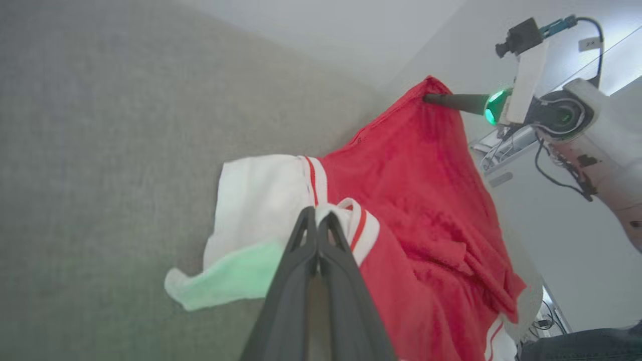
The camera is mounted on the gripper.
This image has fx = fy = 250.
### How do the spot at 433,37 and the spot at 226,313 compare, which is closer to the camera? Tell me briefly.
The spot at 226,313 sits closer.

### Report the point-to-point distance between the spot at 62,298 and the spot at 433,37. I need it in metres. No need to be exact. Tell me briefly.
About 0.80m apart.

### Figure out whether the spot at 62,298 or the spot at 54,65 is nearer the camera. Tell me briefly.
The spot at 62,298 is closest.

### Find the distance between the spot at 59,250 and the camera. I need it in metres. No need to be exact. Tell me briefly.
0.12m, roughly.

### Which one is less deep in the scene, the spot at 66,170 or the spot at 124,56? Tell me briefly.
The spot at 66,170, it seems.

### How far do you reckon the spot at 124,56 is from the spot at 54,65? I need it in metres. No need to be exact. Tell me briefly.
About 0.05m apart.

